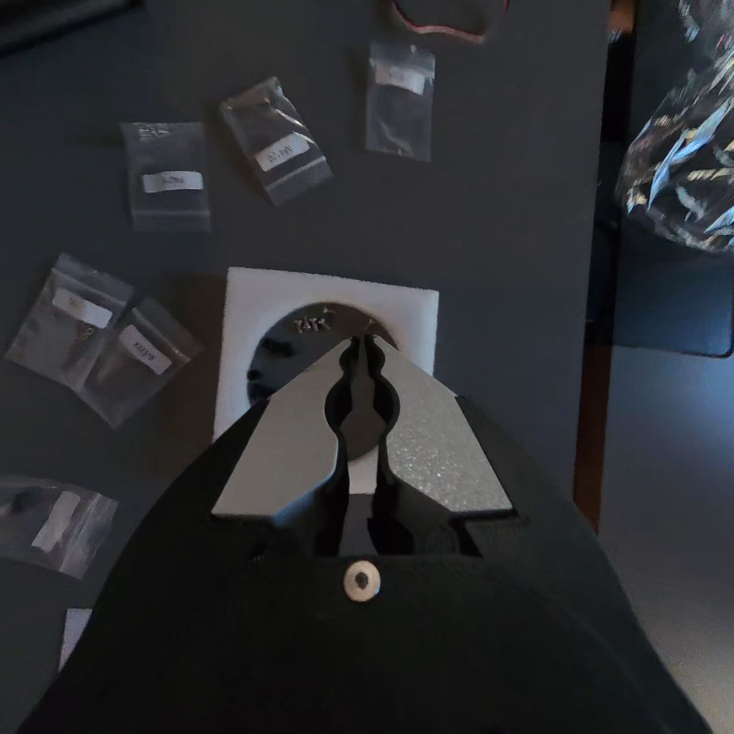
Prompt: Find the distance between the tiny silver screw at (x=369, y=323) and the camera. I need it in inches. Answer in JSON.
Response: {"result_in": 7.1}

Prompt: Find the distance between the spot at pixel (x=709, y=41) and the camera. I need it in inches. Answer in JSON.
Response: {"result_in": 8.2}

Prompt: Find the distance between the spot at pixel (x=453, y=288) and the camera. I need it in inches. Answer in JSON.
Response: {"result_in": 7.5}

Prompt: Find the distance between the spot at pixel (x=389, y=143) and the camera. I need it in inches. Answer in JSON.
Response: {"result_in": 7.4}

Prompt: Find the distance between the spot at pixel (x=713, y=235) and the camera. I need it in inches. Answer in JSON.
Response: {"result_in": 8.1}

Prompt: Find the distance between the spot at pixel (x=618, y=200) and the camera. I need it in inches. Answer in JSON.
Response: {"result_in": 8.0}

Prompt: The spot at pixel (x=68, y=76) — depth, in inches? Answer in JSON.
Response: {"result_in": 6.5}

